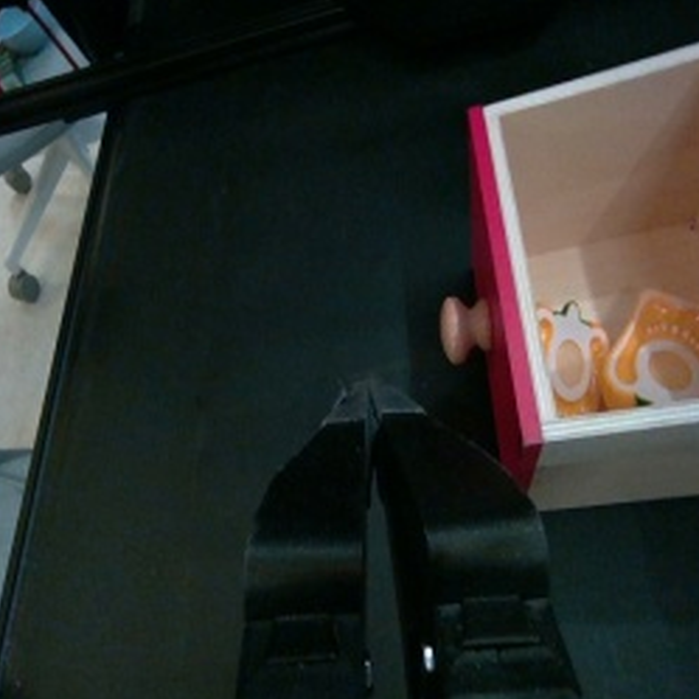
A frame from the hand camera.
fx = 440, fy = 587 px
Is the knob at (461, 332) or is the tray at (590, 287) the farther one from the camera?
Answer: tray
Depth estimate for the spot at (211, 96), please. Measure in inches. Leave out the unit.
Answer: 15.7
Estimate how far from the lens the spot at (357, 138) is. Measure in inches. Leave out the unit.
Answer: 13.6
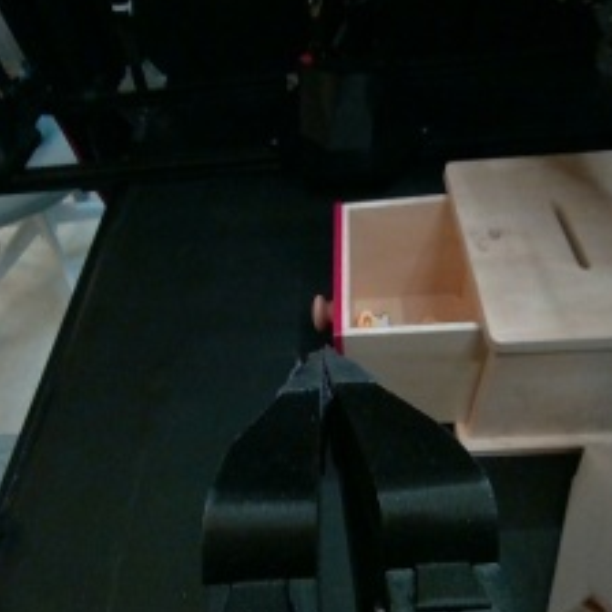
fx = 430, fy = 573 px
Is the spot at (577, 80) or is the spot at (23, 337) the farther one from the camera?
Answer: spot at (23, 337)
Depth estimate for the spot at (397, 137), please. Measure in inches. Leave out the unit.
Answer: 22.6
Estimate how far from the lens the spot at (228, 53) is. Measure in inches. Leave out the unit.
Answer: 26.3
